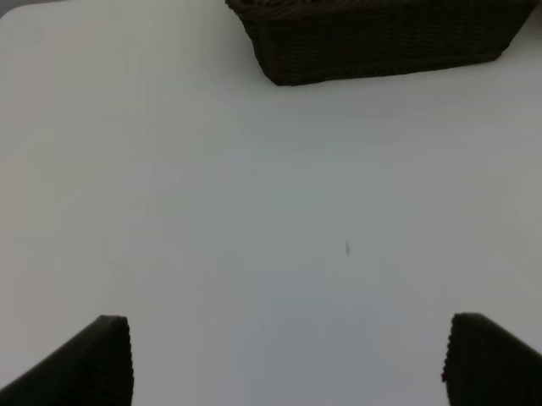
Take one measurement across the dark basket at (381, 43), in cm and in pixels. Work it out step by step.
Real size ≈ 24.2 cm
Opposite edges: (251, 43), (510, 43)
Size in the image = 510 − 251 = 259 px
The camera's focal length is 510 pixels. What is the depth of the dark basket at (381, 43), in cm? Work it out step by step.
Depth = focal length × real size / size in the image = 510 × 24.2 / 259 = 47.7 cm
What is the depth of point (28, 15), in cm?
56.7
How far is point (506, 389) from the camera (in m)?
0.096
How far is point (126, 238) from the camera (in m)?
0.403
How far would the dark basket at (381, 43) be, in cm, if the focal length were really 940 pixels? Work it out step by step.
Depth = focal length × real size / size in the image = 940 × 24.2 / 259 = 87.8 cm
